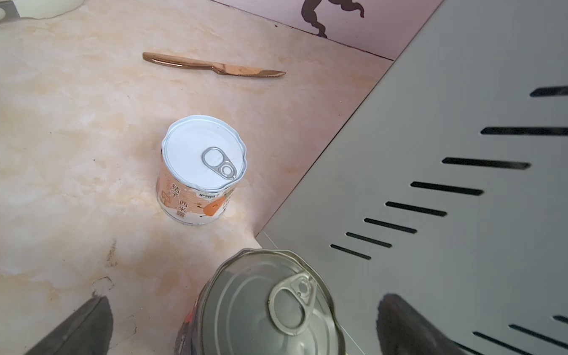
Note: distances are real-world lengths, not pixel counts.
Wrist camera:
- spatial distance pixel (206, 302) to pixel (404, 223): 11 cm.
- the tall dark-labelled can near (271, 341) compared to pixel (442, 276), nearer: The tall dark-labelled can near (271, 341).
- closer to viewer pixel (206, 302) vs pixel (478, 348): Pixel (206, 302).
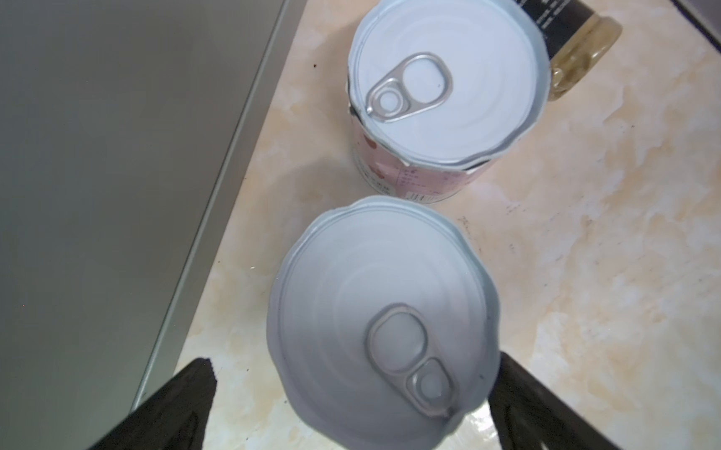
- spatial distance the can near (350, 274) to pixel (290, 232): 7 cm.
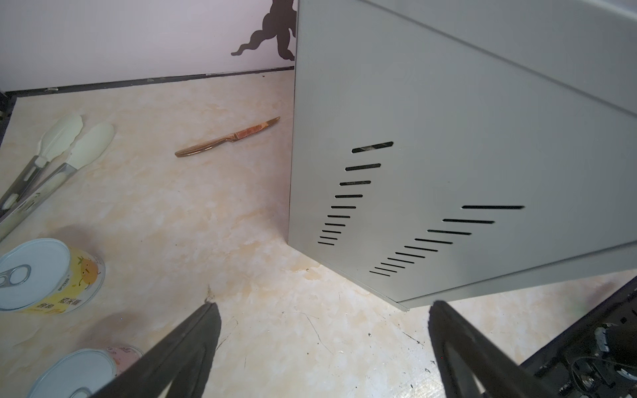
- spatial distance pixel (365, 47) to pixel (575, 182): 11 cm.
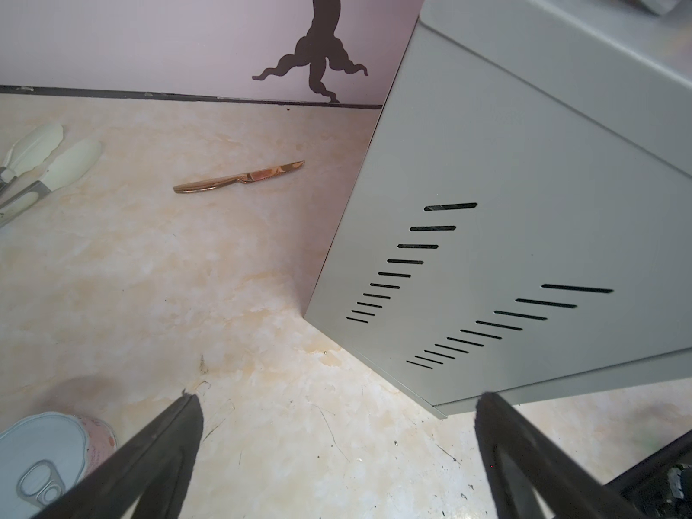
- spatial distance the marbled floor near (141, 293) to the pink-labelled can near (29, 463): 17 cm.
